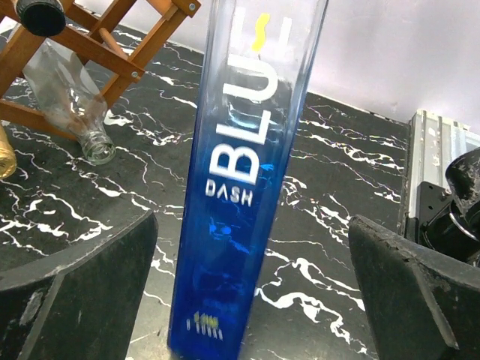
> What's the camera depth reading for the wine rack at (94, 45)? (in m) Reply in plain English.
I'd estimate 0.341 metres.
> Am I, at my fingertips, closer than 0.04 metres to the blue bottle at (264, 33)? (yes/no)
No
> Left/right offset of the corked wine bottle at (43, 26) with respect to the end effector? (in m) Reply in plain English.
0.148 metres to the left or so.
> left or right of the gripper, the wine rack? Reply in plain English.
Going by the photo, left.
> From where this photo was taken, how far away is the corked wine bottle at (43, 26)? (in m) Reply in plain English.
Somewhere near 0.227 metres.
